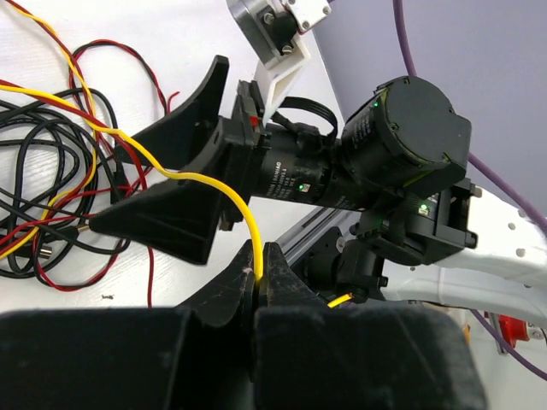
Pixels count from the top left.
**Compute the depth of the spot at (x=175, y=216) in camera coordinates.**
216 mm

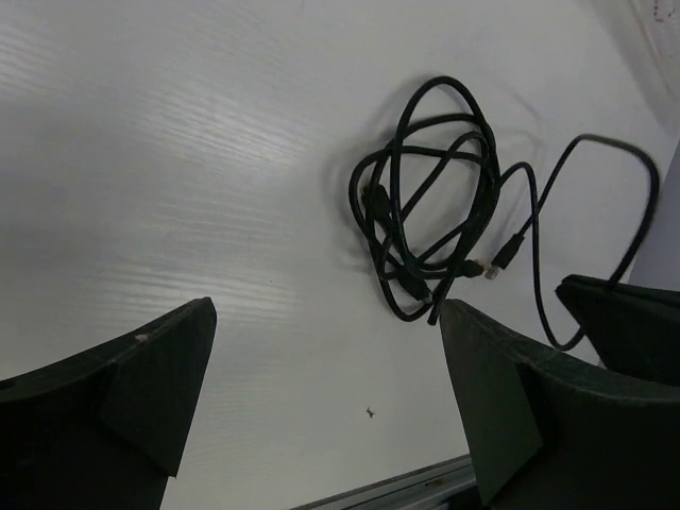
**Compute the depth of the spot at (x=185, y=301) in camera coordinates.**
204 mm

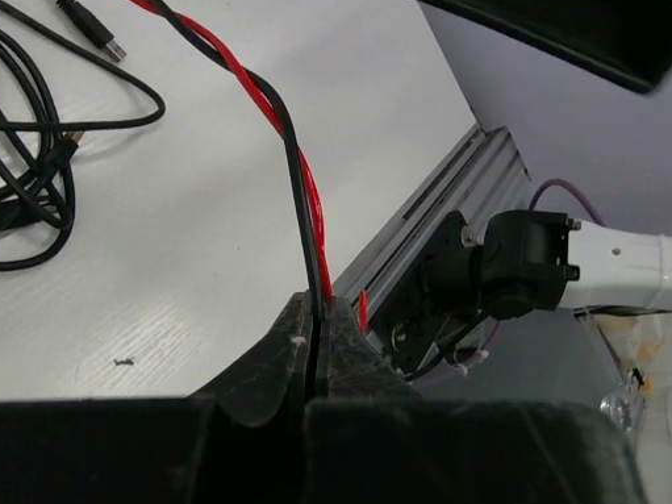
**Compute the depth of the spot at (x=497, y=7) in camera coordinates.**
131 mm

